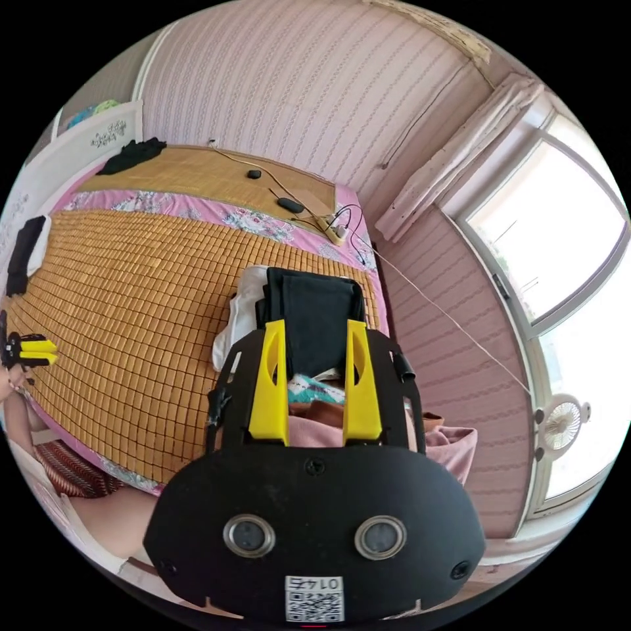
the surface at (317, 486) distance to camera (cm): 3.9
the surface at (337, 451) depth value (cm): 4.8
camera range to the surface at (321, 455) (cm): 4.7
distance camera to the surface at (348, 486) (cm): 3.9
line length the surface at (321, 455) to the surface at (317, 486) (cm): 1.0
